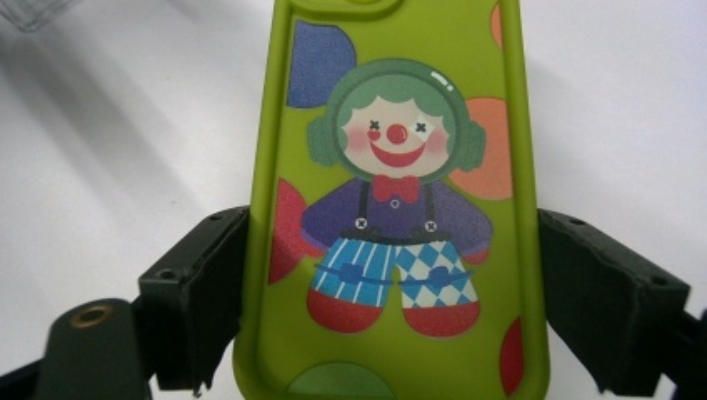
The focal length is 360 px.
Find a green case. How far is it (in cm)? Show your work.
Location: (394, 312)
Endpoints: (252, 200), (534, 200)
Apparent size = 534 - 252 = 282 px
True size ~ 6.5 cm
Distance = focal length * true size / apparent size = 360 * 6.5 / 282 = 8.3 cm
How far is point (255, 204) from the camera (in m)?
0.085
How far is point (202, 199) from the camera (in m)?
0.170
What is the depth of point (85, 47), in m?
0.212
